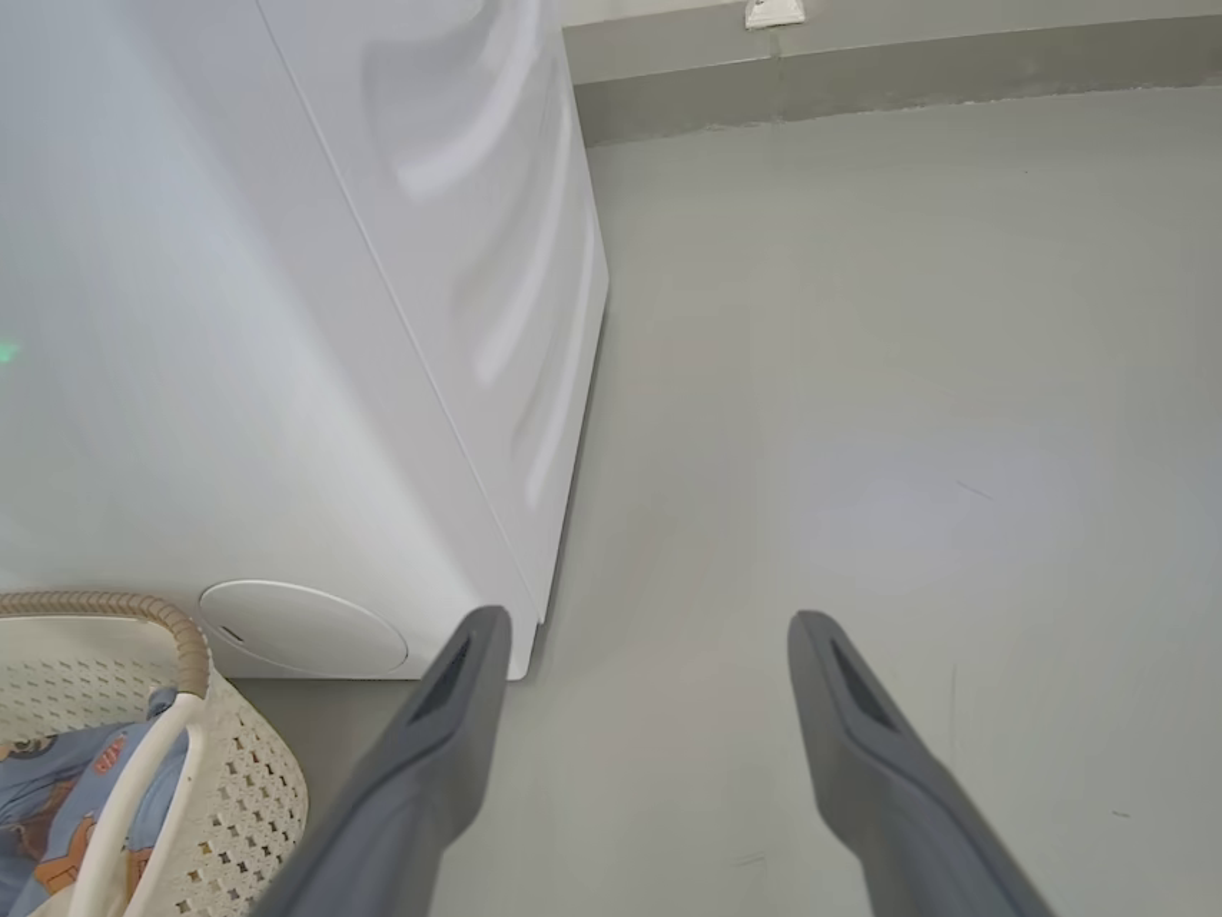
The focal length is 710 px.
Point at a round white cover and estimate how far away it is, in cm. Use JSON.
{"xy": [301, 625], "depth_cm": 36.4}
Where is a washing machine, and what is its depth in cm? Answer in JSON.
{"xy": [212, 356], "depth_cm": 22.5}
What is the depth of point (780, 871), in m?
0.323
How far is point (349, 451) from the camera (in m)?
0.253
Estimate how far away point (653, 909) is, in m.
0.323
